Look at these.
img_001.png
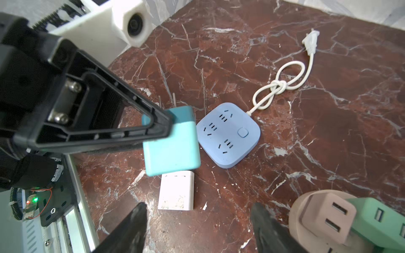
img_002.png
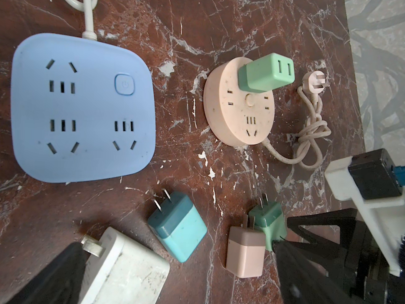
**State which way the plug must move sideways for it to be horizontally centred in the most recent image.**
right

